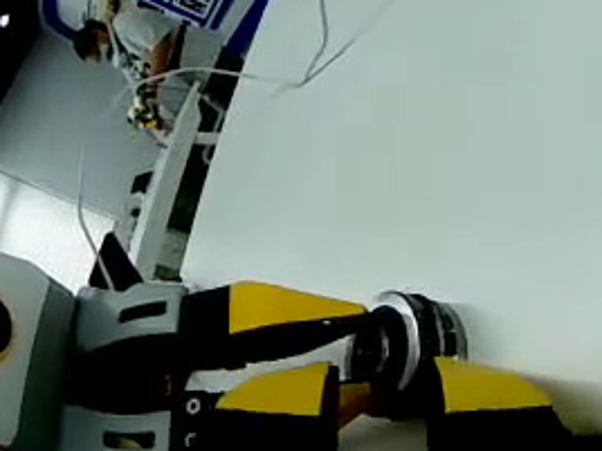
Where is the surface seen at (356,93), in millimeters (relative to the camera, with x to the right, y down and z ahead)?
(32, -78, 272)

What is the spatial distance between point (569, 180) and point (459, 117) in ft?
0.214

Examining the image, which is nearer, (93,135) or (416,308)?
(416,308)

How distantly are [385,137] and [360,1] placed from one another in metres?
0.159

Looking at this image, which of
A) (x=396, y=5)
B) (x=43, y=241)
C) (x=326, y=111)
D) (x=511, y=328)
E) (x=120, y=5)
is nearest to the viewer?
(x=511, y=328)

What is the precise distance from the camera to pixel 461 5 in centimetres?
19.1

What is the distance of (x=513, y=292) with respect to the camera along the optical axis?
0.123 m

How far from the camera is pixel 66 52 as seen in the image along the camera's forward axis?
13.709ft

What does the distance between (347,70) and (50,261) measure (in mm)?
4391

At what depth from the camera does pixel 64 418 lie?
6.37 inches

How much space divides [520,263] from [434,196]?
54 millimetres

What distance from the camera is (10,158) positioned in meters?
3.961

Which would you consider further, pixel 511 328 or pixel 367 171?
pixel 367 171

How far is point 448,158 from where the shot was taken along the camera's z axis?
0.170 meters

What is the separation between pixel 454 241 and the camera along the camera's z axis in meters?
0.154

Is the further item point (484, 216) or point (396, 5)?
point (396, 5)

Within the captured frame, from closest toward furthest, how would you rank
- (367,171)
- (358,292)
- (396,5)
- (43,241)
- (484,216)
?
(484,216) → (358,292) → (367,171) → (396,5) → (43,241)

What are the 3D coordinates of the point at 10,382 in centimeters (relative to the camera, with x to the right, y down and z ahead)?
(-10.6, 6.1, 14.3)

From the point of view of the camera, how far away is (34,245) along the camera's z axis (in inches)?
155.20

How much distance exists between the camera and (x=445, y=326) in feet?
0.437

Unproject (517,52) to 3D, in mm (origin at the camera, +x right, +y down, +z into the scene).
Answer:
(76, -60, 147)

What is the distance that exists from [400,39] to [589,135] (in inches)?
6.04

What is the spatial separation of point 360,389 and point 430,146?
9.9 centimetres
